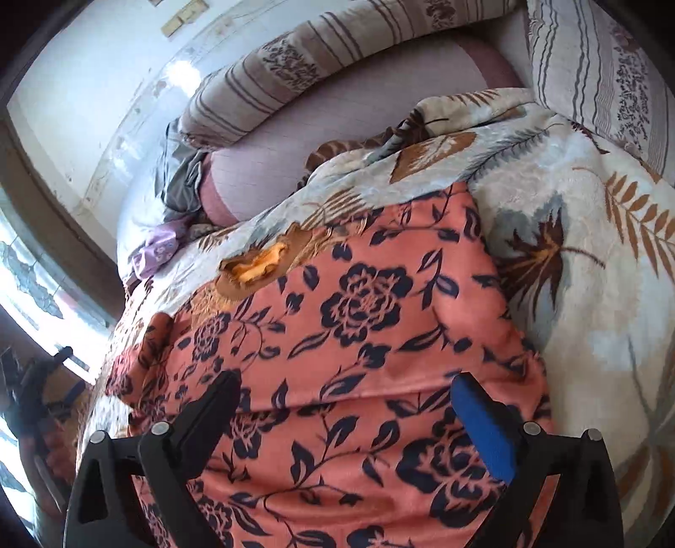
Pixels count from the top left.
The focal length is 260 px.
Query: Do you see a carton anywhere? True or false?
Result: false
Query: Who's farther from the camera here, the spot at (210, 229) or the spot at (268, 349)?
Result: the spot at (210, 229)
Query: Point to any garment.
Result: (358, 321)
